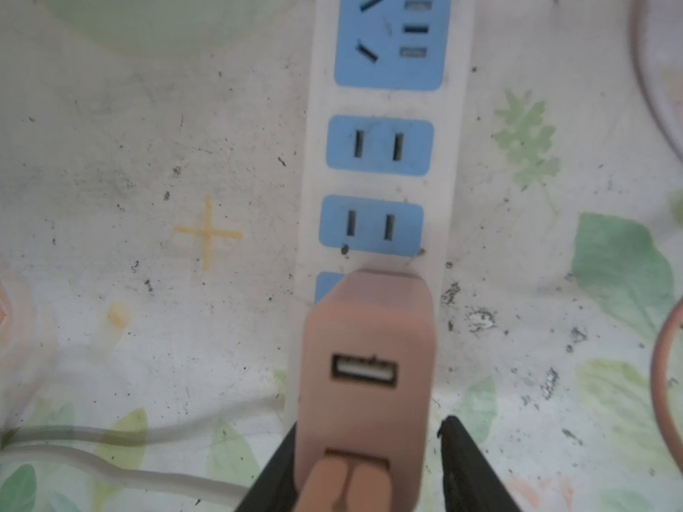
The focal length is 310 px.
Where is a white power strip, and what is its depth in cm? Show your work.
Position in the image: (396, 38)
Endpoints: (300, 207), (450, 220)
Size in pixels = √((450 - 300)² + (220 - 207)²) = 151 px
Physical size ≈ 5.0 cm
Distance = focal length × physical size / size in pixels = 310 × 5.0 / 151 = 10.3 cm
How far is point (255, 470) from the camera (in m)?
0.146
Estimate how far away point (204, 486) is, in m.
0.150
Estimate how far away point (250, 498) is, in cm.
6.5
